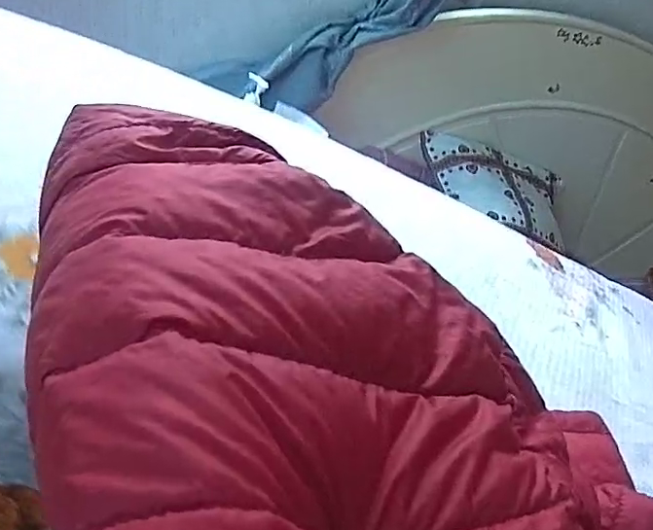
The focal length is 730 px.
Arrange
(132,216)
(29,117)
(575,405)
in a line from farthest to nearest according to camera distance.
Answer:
(575,405), (29,117), (132,216)

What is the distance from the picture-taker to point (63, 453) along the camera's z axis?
0.15 m

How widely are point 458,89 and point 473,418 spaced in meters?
1.41

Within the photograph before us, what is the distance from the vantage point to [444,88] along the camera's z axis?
1505 millimetres

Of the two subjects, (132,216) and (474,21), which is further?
(474,21)

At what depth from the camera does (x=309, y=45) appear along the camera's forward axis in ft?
4.56

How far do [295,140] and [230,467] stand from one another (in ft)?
1.72

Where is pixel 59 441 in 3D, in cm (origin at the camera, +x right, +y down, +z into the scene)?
(-5.8, 3.8, 14.8)

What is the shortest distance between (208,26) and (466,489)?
136.6 centimetres

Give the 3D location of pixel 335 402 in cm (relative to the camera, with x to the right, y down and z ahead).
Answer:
(0.2, 3.3, 17.2)

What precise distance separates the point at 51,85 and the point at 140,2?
0.96 meters

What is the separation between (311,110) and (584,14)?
0.67 m

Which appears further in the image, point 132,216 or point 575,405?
point 575,405

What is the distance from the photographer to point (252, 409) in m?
0.16

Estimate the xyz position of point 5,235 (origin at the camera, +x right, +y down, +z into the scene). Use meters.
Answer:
(-0.151, -0.018, 0.322)

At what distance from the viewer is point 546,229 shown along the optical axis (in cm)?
154.1

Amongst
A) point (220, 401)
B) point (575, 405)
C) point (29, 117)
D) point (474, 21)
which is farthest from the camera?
point (474, 21)

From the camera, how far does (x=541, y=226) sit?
153.0 cm

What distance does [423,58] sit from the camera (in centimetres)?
145.4

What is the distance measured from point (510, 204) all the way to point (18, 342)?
1337 mm

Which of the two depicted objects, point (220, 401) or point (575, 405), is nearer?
point (220, 401)

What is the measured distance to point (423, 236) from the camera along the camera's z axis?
2.090 ft

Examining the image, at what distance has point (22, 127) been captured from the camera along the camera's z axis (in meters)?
0.41
